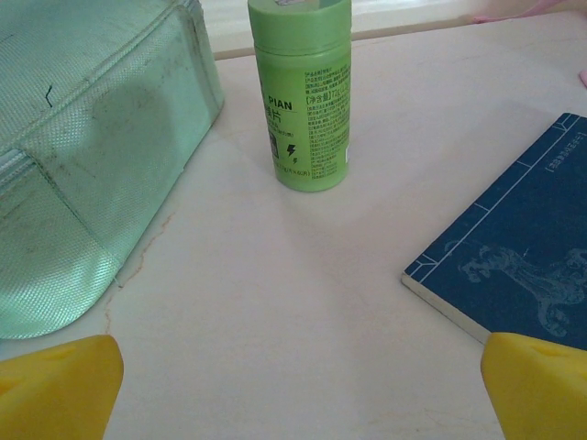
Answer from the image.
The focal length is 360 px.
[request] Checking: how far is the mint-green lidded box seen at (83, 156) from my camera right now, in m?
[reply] Approximately 0.168 m
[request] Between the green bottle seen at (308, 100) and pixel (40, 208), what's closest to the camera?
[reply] Pixel (40, 208)
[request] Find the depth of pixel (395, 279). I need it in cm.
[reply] Approximately 18.4 cm
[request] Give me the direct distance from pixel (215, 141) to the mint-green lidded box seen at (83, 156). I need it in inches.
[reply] Approximately 4.9 in
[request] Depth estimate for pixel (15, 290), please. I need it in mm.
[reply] Approximately 156 mm
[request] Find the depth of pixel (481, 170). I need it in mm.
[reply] Approximately 230 mm
